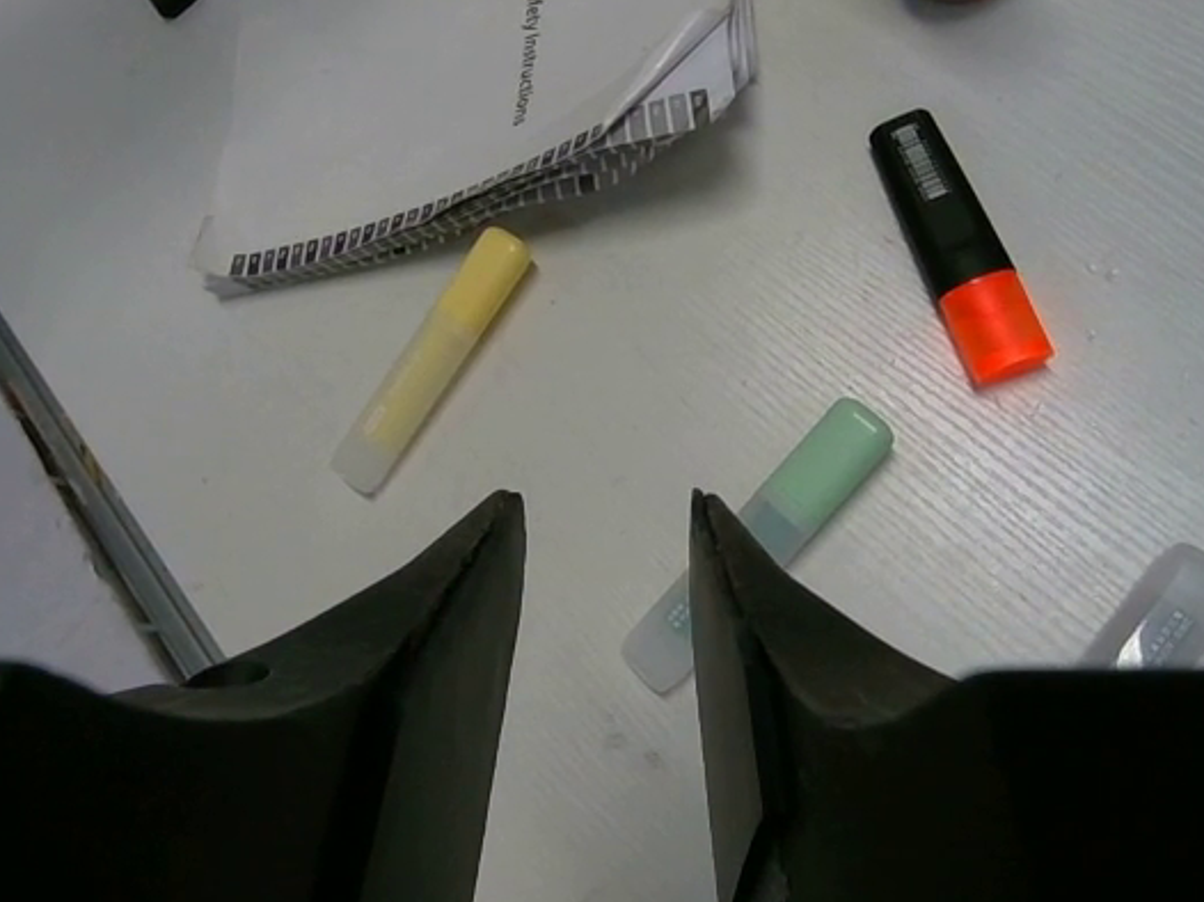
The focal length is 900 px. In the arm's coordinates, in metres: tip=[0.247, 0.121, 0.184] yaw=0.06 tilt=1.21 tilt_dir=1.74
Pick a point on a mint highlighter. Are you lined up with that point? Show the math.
Mint highlighter: at (850, 440)
Where the gripper would land if lowered straight down: (764, 611)
Gap right in the picture ~ 0.033 m
Gap up in the picture ~ 0.053 m
Picture right, in the arm's axes = (cos(yaw), sin(yaw)) = (cos(0.06), sin(0.06)) = (0.998, 0.060)
Picture up, in the arm's axes = (-sin(yaw), cos(yaw)) = (-0.060, 0.998)
Move = gap right * picture right + gap up * picture up = 0.033 * (0.998, 0.060) + 0.053 * (-0.060, 0.998) = (0.030, 0.055) m
Goal = tip + move = (0.247, 0.121) + (0.030, 0.055) = (0.277, 0.176) m
Distance to move = sqrt(0.030**2 + 0.055**2) = 0.063 m
Lined up (within 0.02 m)? 0.063 >= 0.02, so no
